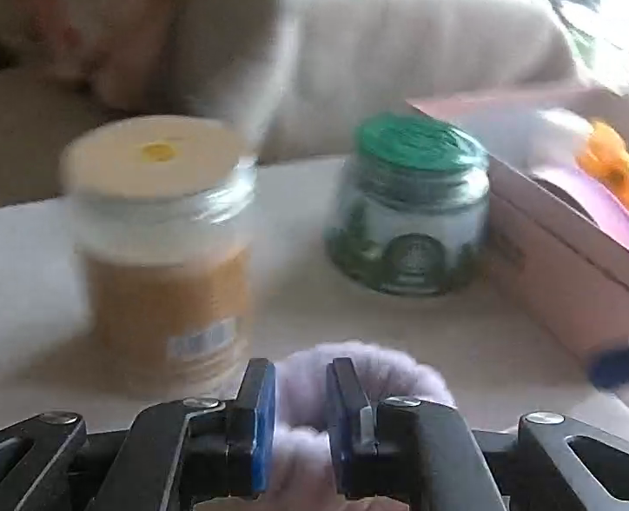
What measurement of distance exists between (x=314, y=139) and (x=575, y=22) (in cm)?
210.2

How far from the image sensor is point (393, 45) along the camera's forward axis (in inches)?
17.56

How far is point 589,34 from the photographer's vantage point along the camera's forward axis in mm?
2099

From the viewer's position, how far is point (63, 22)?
2.268 ft

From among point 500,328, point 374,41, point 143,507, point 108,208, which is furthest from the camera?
point 374,41

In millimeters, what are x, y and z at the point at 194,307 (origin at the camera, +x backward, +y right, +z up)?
(-250, -47, -20)

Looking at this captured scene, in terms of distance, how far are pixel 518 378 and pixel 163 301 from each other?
0.547ft

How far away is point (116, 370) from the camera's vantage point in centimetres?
26.7

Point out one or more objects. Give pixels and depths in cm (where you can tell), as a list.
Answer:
- fluffy lilac scrunchie [386, 381]
- wooden lid [159, 155]: 24.5 cm
- green-lidded jar [412, 208]: 30.1 cm
- pink cardboard box [625, 250]: 26.9 cm

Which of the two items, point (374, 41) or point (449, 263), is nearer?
point (449, 263)

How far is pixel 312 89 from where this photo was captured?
1.444 feet

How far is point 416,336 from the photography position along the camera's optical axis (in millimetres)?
315

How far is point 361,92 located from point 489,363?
0.235 meters

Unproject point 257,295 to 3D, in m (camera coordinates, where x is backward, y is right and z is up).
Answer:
(-0.335, -0.029, -0.021)

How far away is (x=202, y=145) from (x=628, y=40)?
2.369m

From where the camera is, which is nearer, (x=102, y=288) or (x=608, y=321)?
(x=102, y=288)

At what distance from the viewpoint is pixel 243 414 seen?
0.332ft

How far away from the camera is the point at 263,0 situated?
0.420m
